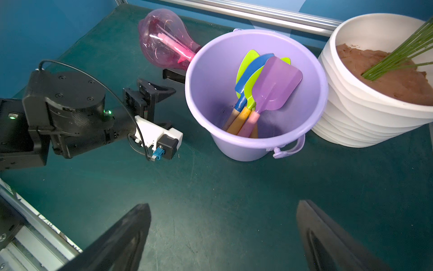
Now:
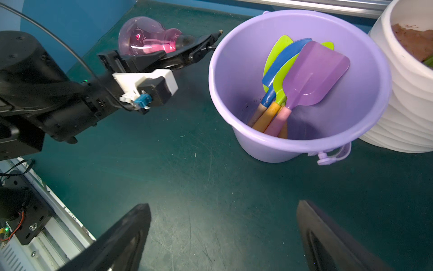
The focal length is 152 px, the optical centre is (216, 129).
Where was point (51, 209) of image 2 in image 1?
[23, 218]
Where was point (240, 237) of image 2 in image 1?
[221, 228]
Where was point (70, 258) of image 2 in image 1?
[45, 266]
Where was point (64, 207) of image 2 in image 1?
[38, 215]
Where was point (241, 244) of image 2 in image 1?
[221, 235]
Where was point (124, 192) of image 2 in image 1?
[106, 195]
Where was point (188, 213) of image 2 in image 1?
[172, 210]
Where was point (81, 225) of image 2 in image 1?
[58, 232]
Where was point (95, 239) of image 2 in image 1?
[74, 244]
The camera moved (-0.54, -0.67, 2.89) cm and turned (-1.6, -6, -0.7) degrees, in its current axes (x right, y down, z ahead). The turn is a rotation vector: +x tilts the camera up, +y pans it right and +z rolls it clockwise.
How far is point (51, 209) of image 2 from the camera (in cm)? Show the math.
Same point in image 1: (23, 218)
Lens distortion: small, but non-square pixels can throw off triangulation
Depth by eye ≈ 36.1 cm
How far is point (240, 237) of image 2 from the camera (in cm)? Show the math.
Same point in image 1: (221, 228)
Lens distortion: small, but non-square pixels can throw off triangulation
Depth by eye ≈ 27.8 cm
